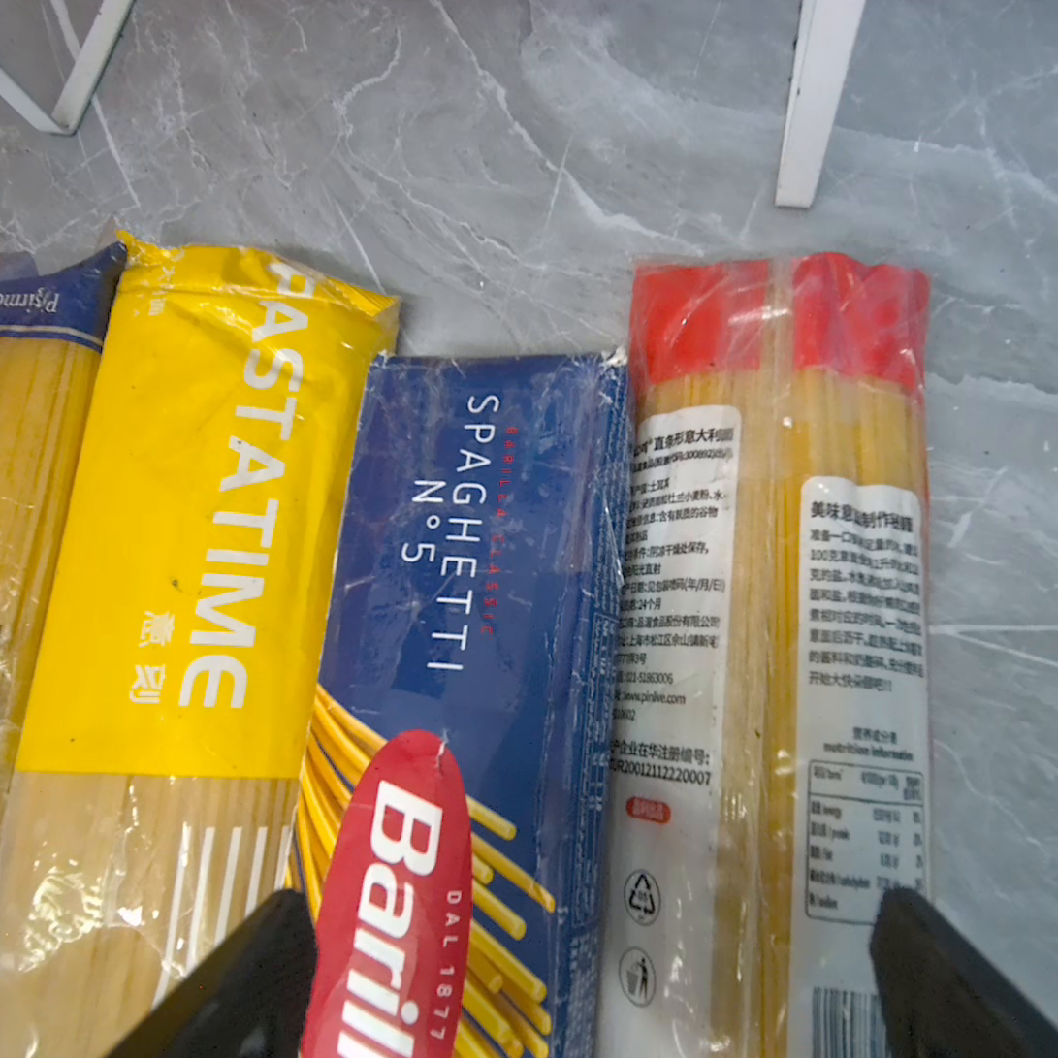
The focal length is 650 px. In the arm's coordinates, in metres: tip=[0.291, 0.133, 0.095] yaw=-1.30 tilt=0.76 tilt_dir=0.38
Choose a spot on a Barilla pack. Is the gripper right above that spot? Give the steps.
Barilla pack: pixel (460, 731)
Spot straight below the gripper: (621, 858)
Error right in the picture ≈ -0.035 m
Error up in the picture ≈ 0.026 m
Picture right, in the arm's axes = (cos(yaw), sin(yaw)) = (cos(-1.30), sin(-1.30)) = (0.267, -0.964)
Picture up, in the arm's axes = (-sin(yaw), cos(yaw)) = (0.964, 0.267)
Move = error right × picture right + error up × picture up = -0.035 × (0.267, -0.964) + 0.026 × (0.964, 0.267) = (0.016, 0.041) m
Target = tip + move = (0.291, 0.133) + (0.016, 0.041) = (0.307, 0.174) m
Distance to move = √(0.016² + 0.041²) = 0.044 m
Lined up (within 0.02 m)? 0.044 ≥ 0.02, so no
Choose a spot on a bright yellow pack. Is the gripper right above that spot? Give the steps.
Bright yellow pack: pixel (149, 817)
Spot straight below the gripper: (621, 858)
Error right in the picture ≈ -0.114 m
Error up in the picture ≈ 0.009 m
Picture right, in the arm's axes = (cos(yaw), sin(yaw)) = (cos(-1.30), sin(-1.30)) = (0.267, -0.964)
Picture up, in the arm's axes = (-sin(yaw), cos(yaw)) = (0.964, 0.267)
Move = error right × picture right + error up × picture up = -0.114 × (0.267, -0.964) + 0.009 × (0.964, 0.267) = (-0.022, 0.112) m
Target = tip + move = (0.291, 0.133) + (-0.022, 0.112) = (0.269, 0.245) m
Distance to move = √((-0.022)² + 0.112²) = 0.114 m
Lined up (within 0.02 m)? 0.114 ≥ 0.02, so no
